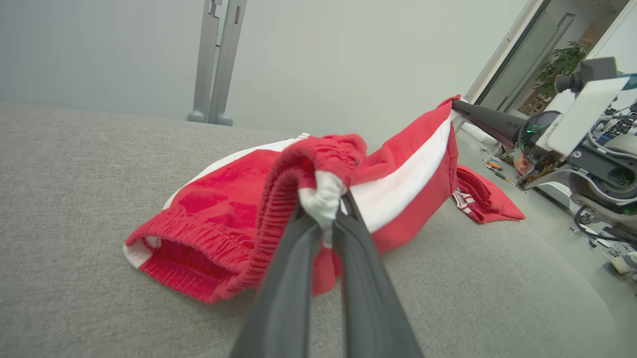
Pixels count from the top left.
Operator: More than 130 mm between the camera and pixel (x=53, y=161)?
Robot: yes
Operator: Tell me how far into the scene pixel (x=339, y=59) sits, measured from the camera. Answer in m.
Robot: Pixel (x=339, y=59) sits about 0.70 m away.
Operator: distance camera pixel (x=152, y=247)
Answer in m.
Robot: It's roughly 0.17 m from the lens.
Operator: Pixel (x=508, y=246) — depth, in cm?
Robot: 37 cm or so.
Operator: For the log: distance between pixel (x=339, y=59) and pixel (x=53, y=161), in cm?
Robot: Around 66 cm, point to point.
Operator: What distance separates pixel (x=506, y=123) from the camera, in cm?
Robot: Its depth is about 24 cm.
